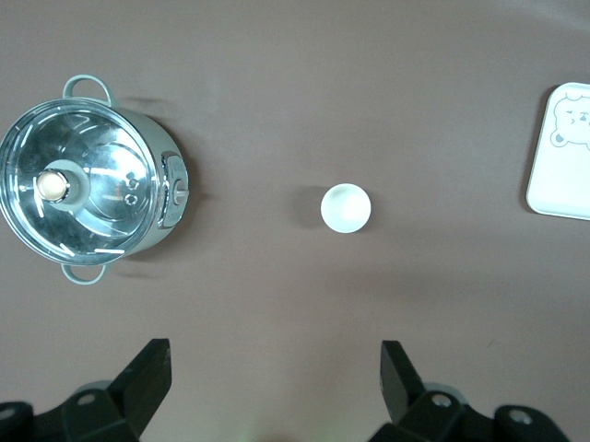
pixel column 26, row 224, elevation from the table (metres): 0.13
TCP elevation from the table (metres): 0.49
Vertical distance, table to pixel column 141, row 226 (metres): 0.12
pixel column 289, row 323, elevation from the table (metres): 0.00
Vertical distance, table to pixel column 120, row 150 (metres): 0.08
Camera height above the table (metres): 0.64
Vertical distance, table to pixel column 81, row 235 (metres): 0.11
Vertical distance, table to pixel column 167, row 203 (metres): 0.11
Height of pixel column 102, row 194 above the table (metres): 0.08
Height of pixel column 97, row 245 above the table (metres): 0.11
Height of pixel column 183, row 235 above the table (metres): 0.00
